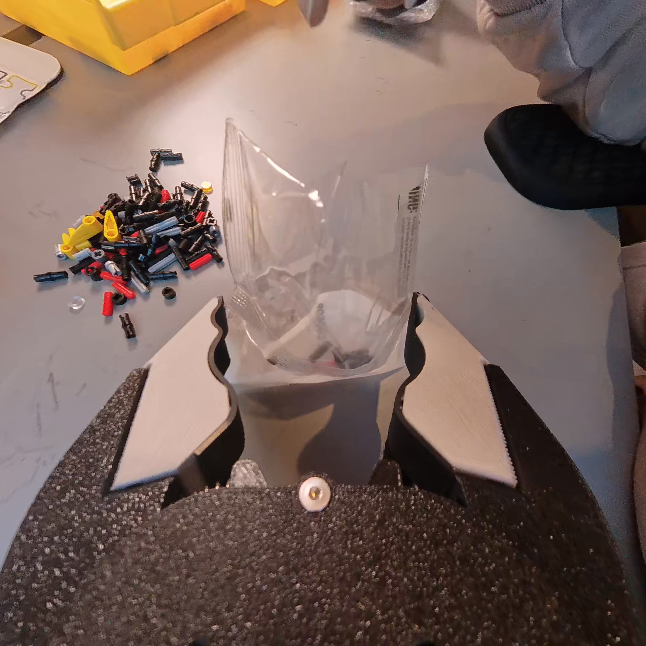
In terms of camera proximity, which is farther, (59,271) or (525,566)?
(59,271)

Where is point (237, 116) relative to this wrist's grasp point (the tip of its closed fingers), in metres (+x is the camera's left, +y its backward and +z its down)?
(0.080, -0.101, -0.179)

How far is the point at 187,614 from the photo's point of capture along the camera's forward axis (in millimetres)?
39

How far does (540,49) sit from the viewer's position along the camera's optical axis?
0.202m

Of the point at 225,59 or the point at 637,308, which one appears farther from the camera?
the point at 225,59

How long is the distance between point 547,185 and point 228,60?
33.9 centimetres

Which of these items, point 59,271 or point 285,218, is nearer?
point 285,218

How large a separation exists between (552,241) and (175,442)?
0.300 m

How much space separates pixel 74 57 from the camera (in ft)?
0.862

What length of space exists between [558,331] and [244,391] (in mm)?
223

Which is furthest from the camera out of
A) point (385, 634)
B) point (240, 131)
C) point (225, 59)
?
point (225, 59)

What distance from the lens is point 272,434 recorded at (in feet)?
0.499

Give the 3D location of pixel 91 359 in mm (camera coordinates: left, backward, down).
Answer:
(135, -158, 21)

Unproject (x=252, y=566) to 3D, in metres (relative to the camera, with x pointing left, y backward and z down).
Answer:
(0.011, -0.043, 0.039)

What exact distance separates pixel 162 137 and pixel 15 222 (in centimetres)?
12.6

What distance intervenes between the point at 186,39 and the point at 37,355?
1.120ft

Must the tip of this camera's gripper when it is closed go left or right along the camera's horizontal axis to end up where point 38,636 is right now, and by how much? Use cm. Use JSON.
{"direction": "left", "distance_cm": 4.2}

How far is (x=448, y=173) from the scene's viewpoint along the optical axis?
0.826 feet

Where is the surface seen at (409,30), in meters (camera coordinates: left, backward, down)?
(-0.112, -0.351, -0.379)

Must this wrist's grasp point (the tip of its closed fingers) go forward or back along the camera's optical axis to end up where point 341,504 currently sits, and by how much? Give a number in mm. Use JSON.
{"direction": "back", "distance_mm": 102}

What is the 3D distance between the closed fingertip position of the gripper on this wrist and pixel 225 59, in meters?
0.315

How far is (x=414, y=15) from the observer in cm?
33.1

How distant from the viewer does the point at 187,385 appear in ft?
0.265

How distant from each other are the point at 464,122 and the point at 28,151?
394 mm

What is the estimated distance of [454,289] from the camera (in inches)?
7.96

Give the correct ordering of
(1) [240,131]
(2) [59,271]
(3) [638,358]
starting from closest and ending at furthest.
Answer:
1. (2) [59,271]
2. (3) [638,358]
3. (1) [240,131]

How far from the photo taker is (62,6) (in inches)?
8.88
